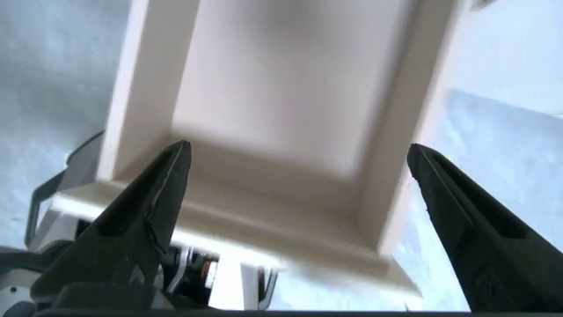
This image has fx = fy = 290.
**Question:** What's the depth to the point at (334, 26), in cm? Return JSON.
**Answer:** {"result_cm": 45}

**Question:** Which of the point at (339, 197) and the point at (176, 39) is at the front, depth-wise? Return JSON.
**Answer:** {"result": "point at (176, 39)"}

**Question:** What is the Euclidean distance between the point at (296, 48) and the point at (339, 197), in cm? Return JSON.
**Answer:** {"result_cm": 25}

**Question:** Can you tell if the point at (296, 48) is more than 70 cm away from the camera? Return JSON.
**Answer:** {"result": false}

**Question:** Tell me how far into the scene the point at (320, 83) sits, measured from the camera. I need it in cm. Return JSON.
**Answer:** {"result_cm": 46}

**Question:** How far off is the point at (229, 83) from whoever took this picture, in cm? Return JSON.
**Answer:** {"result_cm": 46}

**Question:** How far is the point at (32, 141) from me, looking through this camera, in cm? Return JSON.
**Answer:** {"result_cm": 84}

